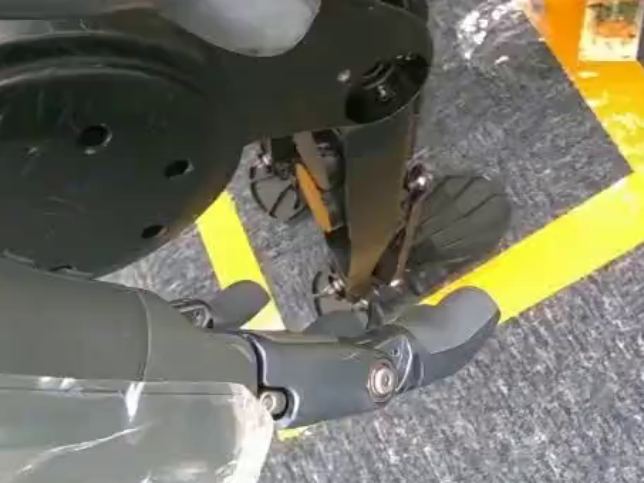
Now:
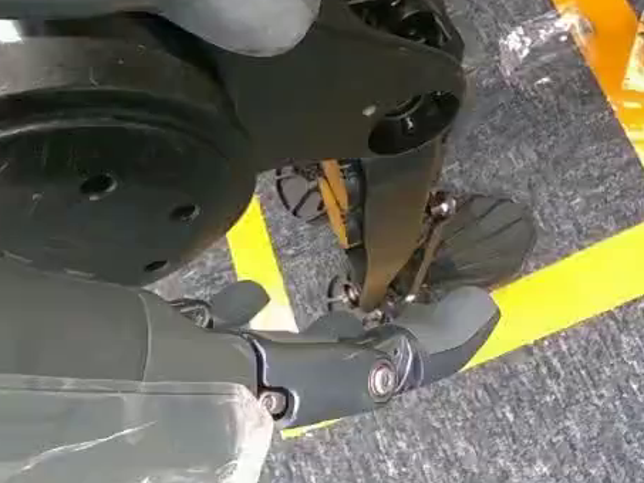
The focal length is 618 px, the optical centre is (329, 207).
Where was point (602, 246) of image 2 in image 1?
[575, 213]
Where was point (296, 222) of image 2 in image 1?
[274, 223]
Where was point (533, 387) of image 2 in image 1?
[524, 357]
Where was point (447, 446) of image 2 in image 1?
[445, 427]
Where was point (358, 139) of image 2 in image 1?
[336, 109]
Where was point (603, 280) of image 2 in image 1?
[580, 245]
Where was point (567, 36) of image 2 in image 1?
[521, 14]
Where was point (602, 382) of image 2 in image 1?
[589, 345]
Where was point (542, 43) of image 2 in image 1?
[497, 23]
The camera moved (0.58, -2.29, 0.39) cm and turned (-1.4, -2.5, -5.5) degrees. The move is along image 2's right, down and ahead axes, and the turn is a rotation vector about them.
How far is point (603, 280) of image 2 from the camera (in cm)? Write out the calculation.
In image 1: (580, 245)
Lens distortion: small
Without the rotation = (580, 245) rotated by (1.4, 2.5, 5.5) degrees = (607, 256)
Disparity in y = 256 − 280 = -24 px
Pixels from centre = 256 − 207 = 49 px
Depth = (focal length × move down − pixels from centre × move ahead) ÷ disparity = (618 × (-2.29) − 49 × 0.39) ÷ (-24) = (-1415.22 − 19.11) ÷ (-24) = -1434.33 ÷ (-24) = 59.8 cm
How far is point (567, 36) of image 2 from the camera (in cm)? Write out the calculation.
In image 1: (521, 14)
Lens distortion: small
Without the rotation = (521, 14) rotated by (1.4, 2.5, 5.5) degrees = (571, 15)
Disparity in y = 15 − 36 = -21 px
Pixels from centre = 15 − 207 = -192 px
Depth = (focal length × move down − pixels from centre × move ahead) ÷ disparity = (618 × (-2.29) − (-192) × 0.39) ÷ (-21) = (-1415.22 − (-74.88)) ÷ (-21) = -1340.34 ÷ (-21) = 63.8 cm
